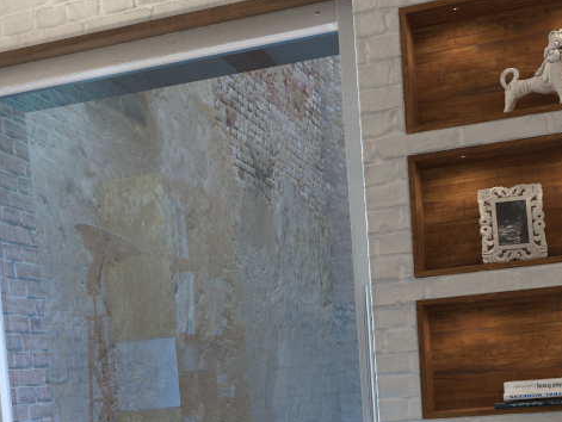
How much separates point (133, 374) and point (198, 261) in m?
0.48

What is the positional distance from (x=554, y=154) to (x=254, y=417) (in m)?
1.30

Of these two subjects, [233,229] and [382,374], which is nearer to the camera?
[382,374]

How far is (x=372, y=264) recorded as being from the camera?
338 centimetres

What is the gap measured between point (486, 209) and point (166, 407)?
1.32 meters

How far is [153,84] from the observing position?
3.94m

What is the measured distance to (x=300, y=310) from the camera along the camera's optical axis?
146 inches

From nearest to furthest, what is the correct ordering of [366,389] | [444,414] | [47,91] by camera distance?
[444,414] < [366,389] < [47,91]

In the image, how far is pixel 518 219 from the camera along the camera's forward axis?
3377 mm

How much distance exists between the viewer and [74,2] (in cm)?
395

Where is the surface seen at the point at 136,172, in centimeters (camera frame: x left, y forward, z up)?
(53, 392, 14)

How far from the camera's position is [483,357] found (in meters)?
3.42

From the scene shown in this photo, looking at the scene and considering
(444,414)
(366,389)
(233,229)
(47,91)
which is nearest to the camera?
(444,414)

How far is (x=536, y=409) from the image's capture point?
10.5ft

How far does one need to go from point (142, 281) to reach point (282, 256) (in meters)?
0.53

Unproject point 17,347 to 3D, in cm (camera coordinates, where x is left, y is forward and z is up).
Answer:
(101, 397, -50)

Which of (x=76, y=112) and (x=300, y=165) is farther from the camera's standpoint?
(x=76, y=112)

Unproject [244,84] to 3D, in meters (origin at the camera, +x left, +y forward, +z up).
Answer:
(0.13, 3.85, 0.42)

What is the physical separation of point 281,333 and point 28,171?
1164 mm

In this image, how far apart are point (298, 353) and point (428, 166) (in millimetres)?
756

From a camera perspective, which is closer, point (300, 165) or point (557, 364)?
point (557, 364)

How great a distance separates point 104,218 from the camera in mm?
3932

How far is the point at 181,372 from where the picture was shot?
3782 millimetres
